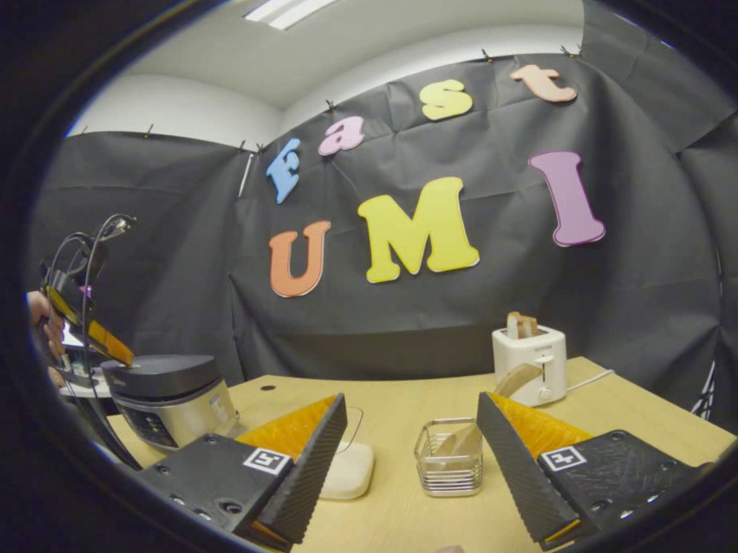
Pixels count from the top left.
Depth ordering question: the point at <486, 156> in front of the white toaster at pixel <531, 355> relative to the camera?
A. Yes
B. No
B.
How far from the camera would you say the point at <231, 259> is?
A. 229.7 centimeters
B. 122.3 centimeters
B.
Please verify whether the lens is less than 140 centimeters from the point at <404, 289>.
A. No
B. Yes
B.
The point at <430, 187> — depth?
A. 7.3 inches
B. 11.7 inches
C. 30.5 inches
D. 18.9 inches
C.
